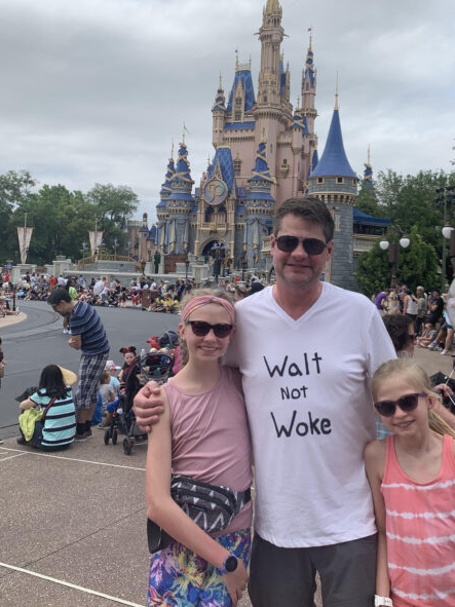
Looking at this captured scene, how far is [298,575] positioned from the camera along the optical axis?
77.6 inches

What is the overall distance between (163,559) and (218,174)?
2587 inches

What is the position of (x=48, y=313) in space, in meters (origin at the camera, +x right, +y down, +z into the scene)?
(-7.84, 0.43, 26.13)

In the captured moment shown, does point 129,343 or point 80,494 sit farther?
point 129,343

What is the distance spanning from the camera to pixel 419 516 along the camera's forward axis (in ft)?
6.19

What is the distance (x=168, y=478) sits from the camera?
1917mm

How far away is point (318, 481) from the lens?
193 cm

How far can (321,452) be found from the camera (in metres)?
1.93

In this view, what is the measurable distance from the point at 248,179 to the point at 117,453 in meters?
63.5

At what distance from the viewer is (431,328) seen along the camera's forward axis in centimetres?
1704

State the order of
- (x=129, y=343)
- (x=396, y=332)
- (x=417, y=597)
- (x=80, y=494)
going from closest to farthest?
(x=417, y=597) → (x=396, y=332) → (x=80, y=494) → (x=129, y=343)

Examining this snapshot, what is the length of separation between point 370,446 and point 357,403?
157 millimetres

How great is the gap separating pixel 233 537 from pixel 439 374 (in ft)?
9.22

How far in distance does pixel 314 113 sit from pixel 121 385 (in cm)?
6771

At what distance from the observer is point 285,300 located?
6.71 ft

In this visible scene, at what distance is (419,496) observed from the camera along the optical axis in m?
1.90

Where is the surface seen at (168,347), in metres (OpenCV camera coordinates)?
(-0.75, 0.56, 7.65)

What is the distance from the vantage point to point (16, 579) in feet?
11.7

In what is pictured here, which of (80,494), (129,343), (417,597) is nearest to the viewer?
(417,597)

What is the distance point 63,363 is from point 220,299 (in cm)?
1151

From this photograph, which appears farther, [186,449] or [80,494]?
[80,494]

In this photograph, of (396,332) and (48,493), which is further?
(48,493)

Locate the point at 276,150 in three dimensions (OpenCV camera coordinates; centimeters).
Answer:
(572, -1779, 6723)
